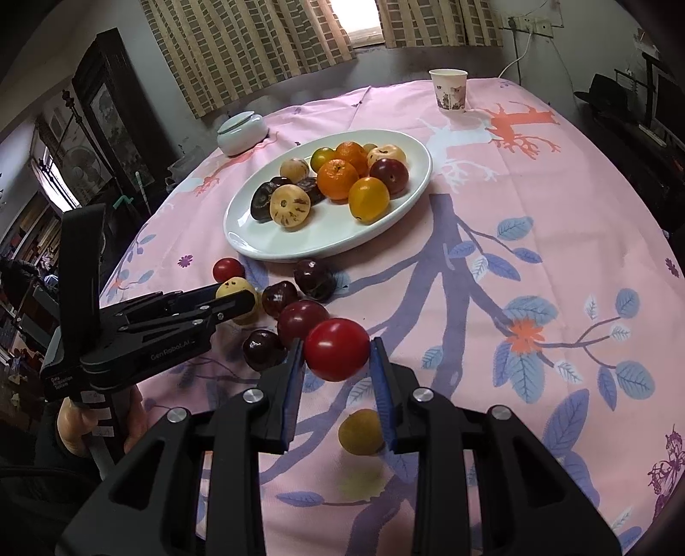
To widen the gap between the paper cup and the red tomato near x=336, y=346, which way in the picture should the paper cup be slid, right or left?
Options: left | right
-> right
If the wrist camera rolled 180 degrees about its lens axis, on which side of the paper cup would the red tomato near x=336, y=346 appear, left or right?
Options: right | left
-> right
A graduated filter darkens the photo progressively toward its top edge. Which of the red tomato near x=336, y=346 or the paper cup gets darkened more?
Options: the paper cup | the red tomato
-> the paper cup
